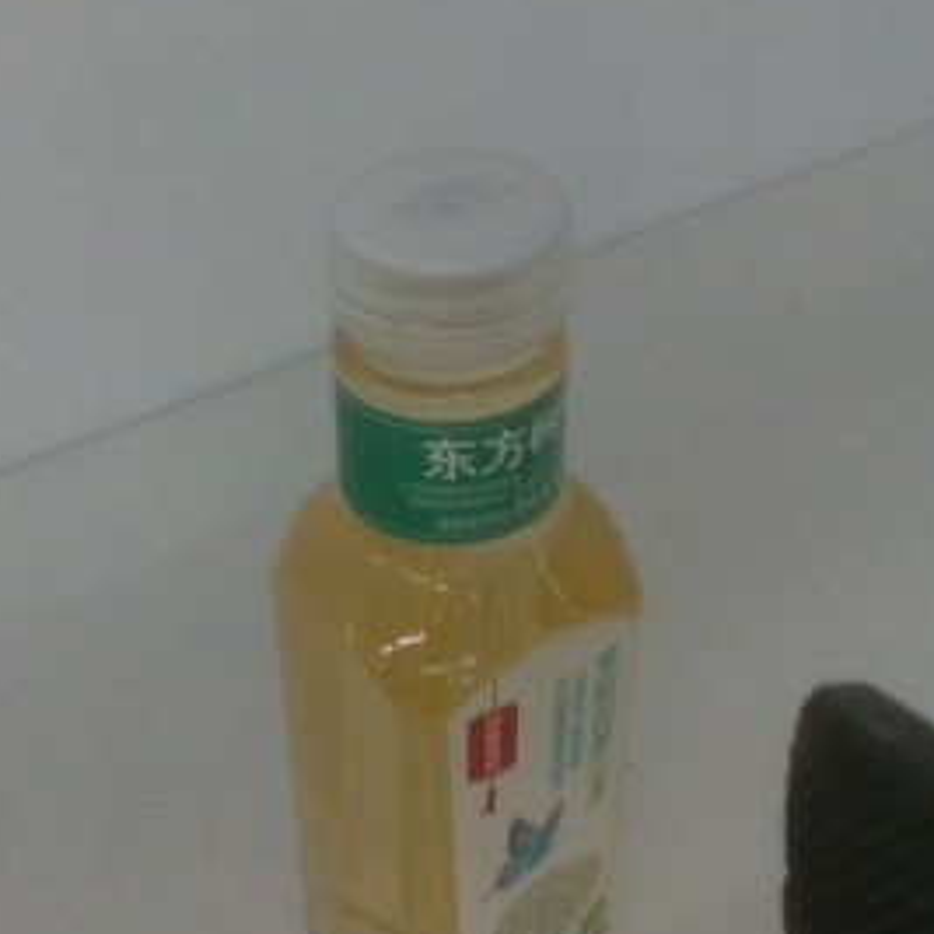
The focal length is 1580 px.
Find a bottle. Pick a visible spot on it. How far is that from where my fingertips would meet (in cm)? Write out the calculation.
Where the fingertips would meet: pixel (319, 800), depth ≈ 11.9 cm
Bottle: pixel (456, 582), depth ≈ 27.8 cm
Ahead = object depth - fingertip depth = 27.8 - 11.9 = 15.9 cm
Right of the fingertips ≈ 2.9 cm
Down from the fingertips ≈ 0.0 cm
Straight-line distance = √(ahead² + right² + down²) = √(15.9² + 2.9² + 0.0²) = 16.2 cm
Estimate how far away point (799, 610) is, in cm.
45.6
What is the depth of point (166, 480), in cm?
52.6
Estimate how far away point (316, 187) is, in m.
0.534
